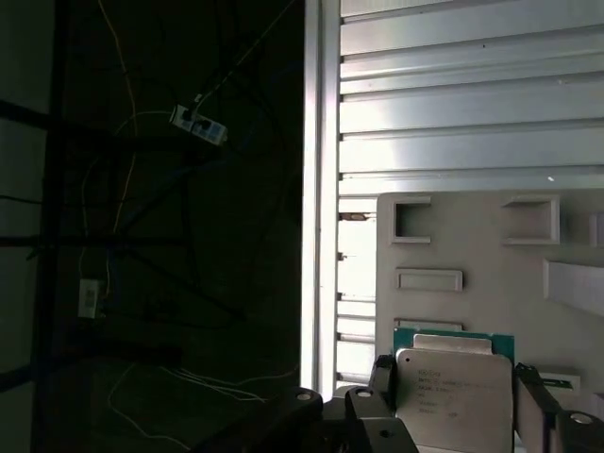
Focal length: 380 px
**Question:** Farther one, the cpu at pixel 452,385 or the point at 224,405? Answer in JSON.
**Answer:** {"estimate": "point at 224,405"}

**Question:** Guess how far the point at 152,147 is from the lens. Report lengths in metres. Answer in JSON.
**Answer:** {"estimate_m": 1.31}

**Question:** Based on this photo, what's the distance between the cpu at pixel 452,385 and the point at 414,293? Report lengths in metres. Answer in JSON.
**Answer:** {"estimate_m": 0.20}

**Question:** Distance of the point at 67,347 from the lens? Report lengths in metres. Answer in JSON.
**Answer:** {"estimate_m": 1.38}

